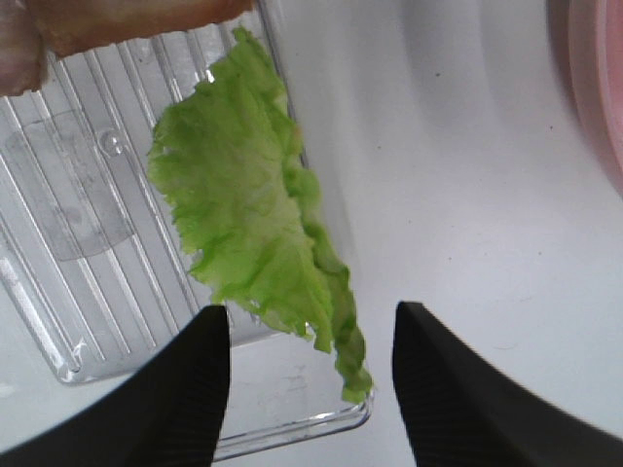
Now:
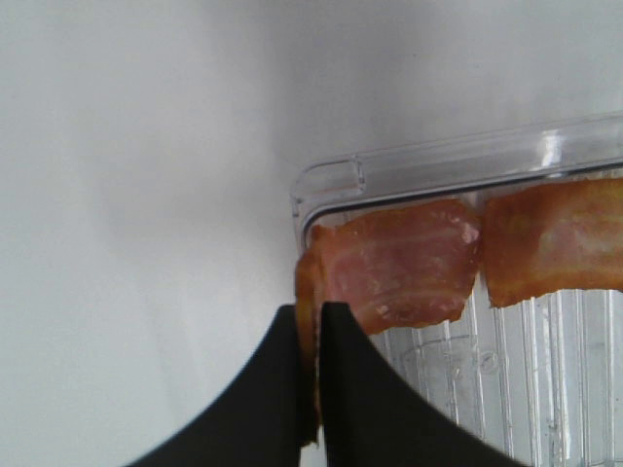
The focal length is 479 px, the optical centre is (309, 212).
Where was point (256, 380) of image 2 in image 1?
on the gripper
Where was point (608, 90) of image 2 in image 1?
out of view
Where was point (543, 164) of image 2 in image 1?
out of view
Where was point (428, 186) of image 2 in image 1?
out of view
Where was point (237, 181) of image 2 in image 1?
out of view
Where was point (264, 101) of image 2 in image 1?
out of view
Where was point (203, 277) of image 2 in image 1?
out of view
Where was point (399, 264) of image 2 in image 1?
out of view
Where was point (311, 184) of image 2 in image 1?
out of view
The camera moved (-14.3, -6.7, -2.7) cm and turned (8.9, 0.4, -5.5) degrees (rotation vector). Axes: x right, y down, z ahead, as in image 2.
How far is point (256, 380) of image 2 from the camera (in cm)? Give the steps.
Same point in image 1: it moves with the camera, so can't triangulate
Depth ≈ 8.3 cm
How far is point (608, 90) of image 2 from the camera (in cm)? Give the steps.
Same point in image 1: out of view, so can't triangulate
Depth ≈ 17.8 cm
